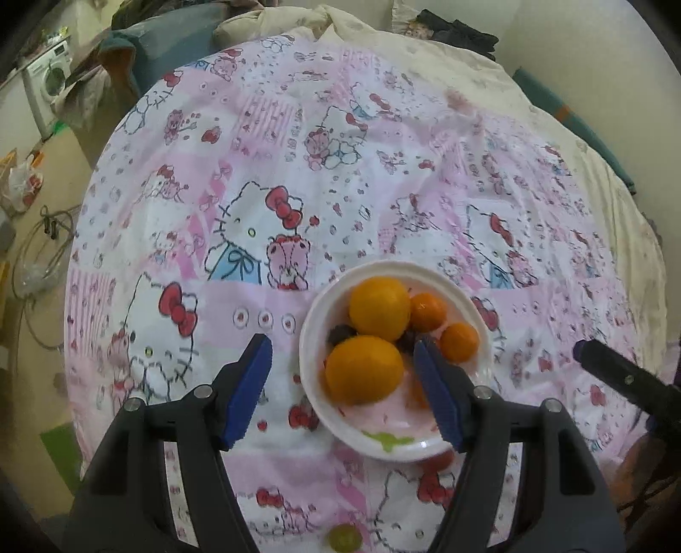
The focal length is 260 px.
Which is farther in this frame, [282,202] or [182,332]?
[282,202]

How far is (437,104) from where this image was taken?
0.511 metres

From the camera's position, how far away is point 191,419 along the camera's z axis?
60 mm

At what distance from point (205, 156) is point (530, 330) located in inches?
18.98

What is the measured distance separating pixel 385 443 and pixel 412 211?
267 millimetres

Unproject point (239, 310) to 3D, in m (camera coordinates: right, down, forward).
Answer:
(-0.090, 0.032, 0.217)

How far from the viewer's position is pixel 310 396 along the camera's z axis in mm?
192

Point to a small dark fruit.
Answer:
(341,334)

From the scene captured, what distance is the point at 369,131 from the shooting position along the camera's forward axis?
1.234 feet

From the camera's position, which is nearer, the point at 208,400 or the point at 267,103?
the point at 208,400

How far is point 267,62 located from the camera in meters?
0.373

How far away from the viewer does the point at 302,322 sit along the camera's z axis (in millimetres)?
233

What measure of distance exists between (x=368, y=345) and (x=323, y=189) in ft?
0.641

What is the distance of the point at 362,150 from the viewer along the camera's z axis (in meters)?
0.350

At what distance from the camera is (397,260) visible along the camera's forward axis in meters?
0.274

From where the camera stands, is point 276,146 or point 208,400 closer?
point 208,400

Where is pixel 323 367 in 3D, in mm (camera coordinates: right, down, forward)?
(-16, 82, 218)

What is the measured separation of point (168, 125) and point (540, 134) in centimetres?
106.1
